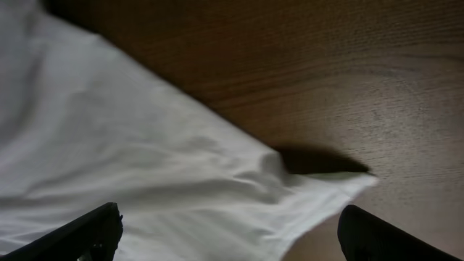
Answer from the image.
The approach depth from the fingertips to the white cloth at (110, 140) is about 15.3 cm.
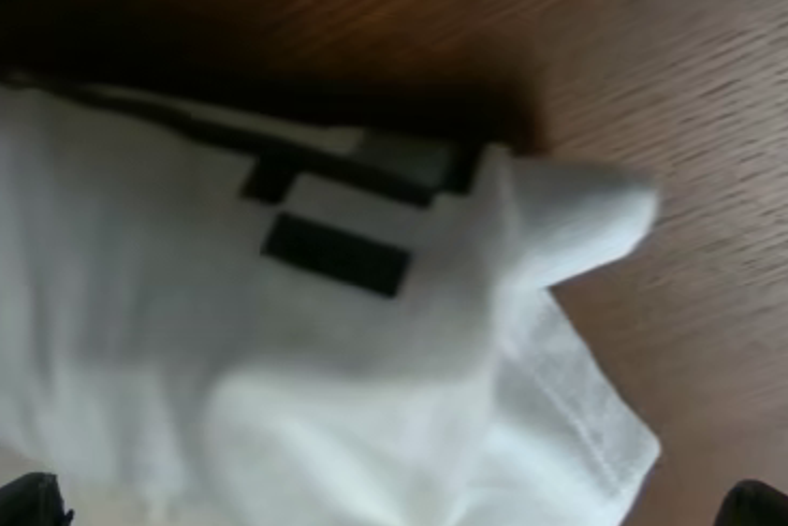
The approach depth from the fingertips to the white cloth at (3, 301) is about 4.5 cm.
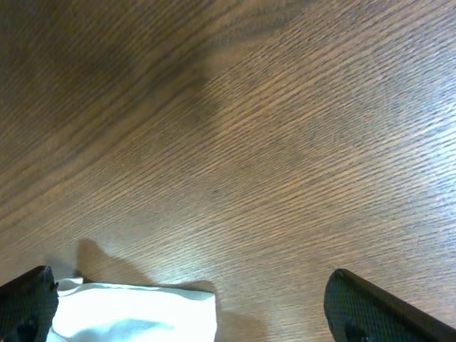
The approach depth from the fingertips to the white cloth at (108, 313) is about 10.9 cm.
